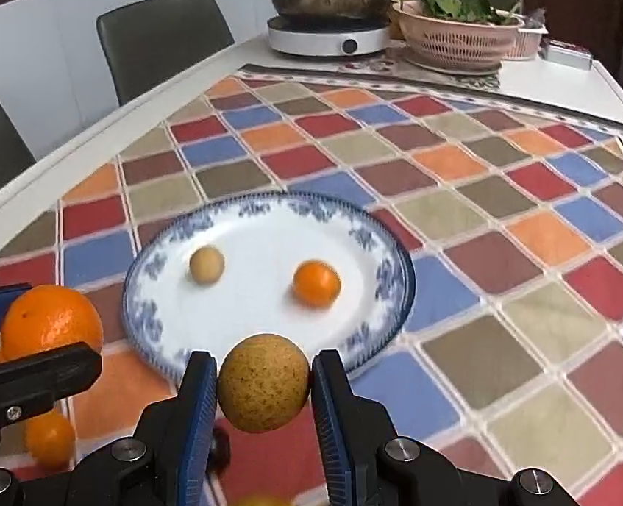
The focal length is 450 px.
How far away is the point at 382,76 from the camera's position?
0.720 meters

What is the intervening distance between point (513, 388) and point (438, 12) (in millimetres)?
759

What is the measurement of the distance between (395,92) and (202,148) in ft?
1.038

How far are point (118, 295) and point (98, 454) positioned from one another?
287mm

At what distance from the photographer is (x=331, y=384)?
106mm

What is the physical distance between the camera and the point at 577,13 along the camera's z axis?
5.805 feet

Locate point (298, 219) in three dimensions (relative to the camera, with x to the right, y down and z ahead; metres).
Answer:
(-0.011, -0.029, 0.396)

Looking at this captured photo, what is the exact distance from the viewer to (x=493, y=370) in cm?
27.6

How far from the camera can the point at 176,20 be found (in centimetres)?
93.6

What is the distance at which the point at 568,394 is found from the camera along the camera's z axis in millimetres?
256

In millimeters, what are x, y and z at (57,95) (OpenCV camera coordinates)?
(-673, -423, 1024)

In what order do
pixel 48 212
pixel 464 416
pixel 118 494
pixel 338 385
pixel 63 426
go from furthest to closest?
pixel 48 212, pixel 464 416, pixel 63 426, pixel 338 385, pixel 118 494

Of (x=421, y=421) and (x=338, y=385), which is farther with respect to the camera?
(x=421, y=421)

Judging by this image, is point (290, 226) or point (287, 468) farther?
point (290, 226)

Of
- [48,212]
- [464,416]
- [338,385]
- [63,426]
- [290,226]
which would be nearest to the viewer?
[338,385]

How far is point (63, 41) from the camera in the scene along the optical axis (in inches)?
38.75

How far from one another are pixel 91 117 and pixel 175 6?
0.435 m

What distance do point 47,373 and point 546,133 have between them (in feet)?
2.070

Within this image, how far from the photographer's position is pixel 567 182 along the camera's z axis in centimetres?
45.5

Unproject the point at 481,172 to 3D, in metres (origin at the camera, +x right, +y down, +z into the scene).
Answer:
(0.188, -0.087, 0.470)

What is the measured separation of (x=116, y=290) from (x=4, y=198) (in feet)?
0.883

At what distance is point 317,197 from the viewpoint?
40.9 centimetres
